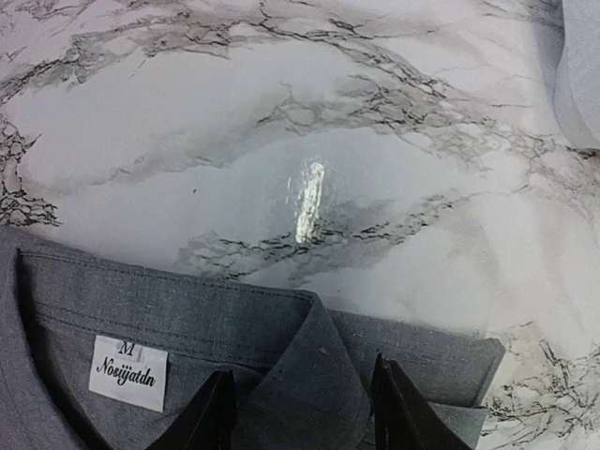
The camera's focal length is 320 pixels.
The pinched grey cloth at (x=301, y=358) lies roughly 1.0 centimeters from the fingertips.
